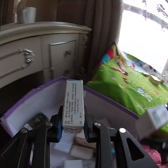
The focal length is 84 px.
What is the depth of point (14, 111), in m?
0.180
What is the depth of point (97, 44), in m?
0.509
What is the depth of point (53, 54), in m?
0.347
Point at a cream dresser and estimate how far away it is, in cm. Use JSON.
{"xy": [19, 53], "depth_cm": 23.5}
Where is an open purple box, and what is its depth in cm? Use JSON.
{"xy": [109, 101], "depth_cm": 22.6}
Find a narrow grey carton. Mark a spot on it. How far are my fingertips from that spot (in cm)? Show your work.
Where the fingertips would meet: at (72, 107), depth ≈ 13.1 cm
Narrow grey carton: at (73, 105), depth ≈ 9.8 cm
Ahead = object depth - fingertip depth = 9.8 - 13.1 = -3.3 cm
Right of the fingertips ≈ 0.2 cm
Down from the fingertips ≈ -1.2 cm
Straight-line distance = √(ahead² + right² + down²) = √((-3.3)² + 0.2² + (-1.2)²) = 3.5 cm
